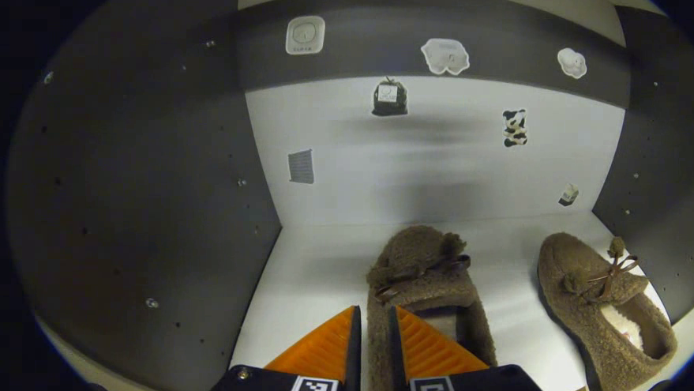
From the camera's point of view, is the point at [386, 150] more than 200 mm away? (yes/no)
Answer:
Yes.
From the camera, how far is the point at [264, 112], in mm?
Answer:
260 mm.
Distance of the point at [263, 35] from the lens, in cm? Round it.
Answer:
21 cm.
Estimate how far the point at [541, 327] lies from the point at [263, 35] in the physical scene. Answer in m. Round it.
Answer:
0.45 m.
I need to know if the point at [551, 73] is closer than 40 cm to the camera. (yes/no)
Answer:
Yes.
